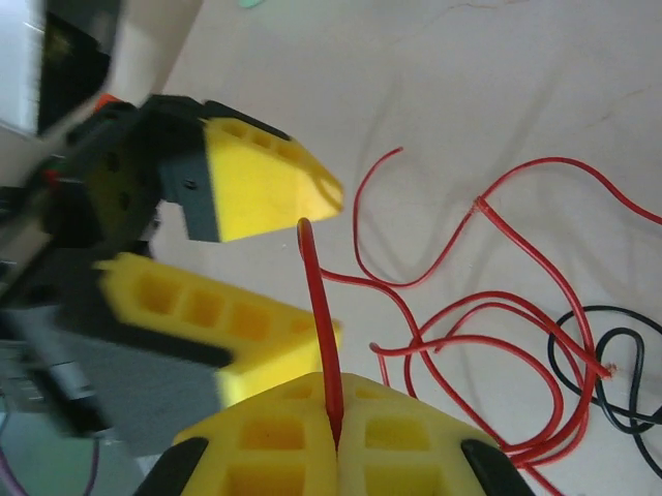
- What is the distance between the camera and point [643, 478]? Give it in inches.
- It's 8.0 inches away.
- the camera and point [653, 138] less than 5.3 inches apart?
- No
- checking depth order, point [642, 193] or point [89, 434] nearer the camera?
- Point [89, 434] is closer.
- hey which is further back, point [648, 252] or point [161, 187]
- I'd go with point [648, 252].
